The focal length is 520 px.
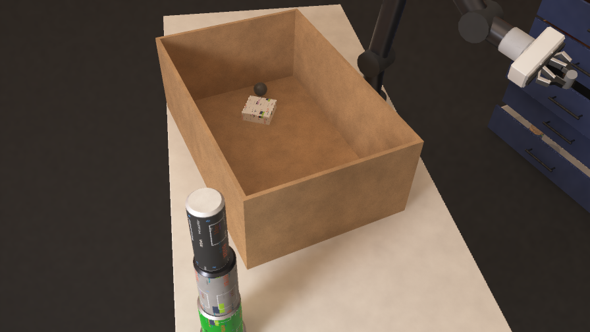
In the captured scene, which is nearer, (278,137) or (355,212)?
(355,212)

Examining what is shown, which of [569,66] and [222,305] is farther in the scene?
[569,66]

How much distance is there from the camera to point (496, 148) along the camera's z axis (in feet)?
8.34

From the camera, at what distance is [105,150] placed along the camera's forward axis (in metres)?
2.44

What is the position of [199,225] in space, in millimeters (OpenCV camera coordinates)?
(-128, 80, 699)

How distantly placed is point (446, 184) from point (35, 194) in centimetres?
180.8

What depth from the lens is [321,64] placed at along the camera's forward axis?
54.63 inches

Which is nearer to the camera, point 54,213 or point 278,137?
point 278,137

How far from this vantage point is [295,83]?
1563mm

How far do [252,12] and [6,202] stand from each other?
52.08 inches

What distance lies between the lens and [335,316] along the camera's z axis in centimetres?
102.7

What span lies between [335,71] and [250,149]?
0.30m

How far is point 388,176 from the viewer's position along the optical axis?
1.10m

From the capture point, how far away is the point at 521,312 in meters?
1.91

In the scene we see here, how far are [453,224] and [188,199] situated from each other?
722 millimetres

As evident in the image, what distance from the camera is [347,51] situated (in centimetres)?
170.3

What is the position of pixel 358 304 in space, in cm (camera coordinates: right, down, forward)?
(12.8, 27.8, 104.9)
